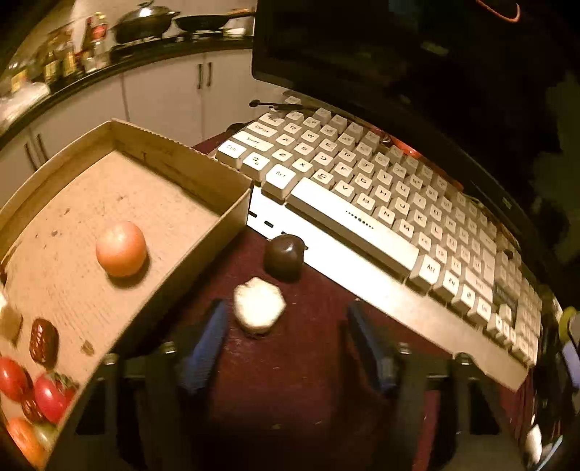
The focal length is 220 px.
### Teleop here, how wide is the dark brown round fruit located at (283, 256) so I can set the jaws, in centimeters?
Roughly 2.4 cm.

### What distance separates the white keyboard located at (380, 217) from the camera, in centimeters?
It's roughly 15.0 cm from the lens.

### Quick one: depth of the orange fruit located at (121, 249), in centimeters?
About 9.5 cm.

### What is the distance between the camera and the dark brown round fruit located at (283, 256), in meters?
Close to 0.129 m.

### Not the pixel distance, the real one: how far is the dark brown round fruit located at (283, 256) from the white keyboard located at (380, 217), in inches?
That's roughly 3.0 in.

